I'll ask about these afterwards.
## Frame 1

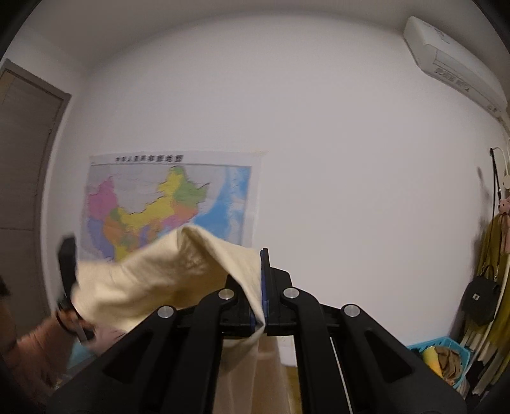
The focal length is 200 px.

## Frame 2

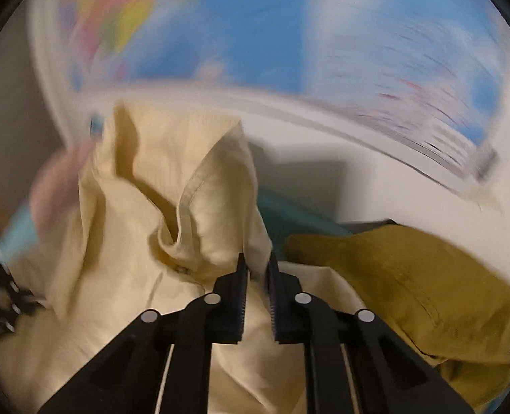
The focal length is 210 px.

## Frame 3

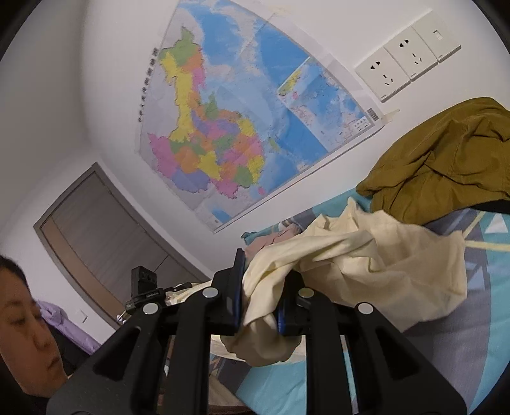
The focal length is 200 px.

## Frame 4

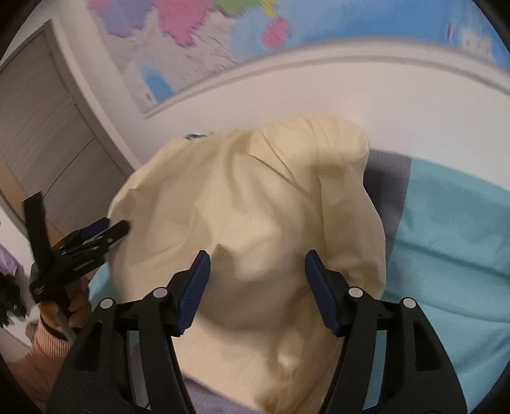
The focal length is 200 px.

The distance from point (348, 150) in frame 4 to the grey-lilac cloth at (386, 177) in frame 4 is 4.2cm.
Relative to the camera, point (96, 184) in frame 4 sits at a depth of 95.9cm.
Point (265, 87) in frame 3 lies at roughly 39.3cm from the camera.
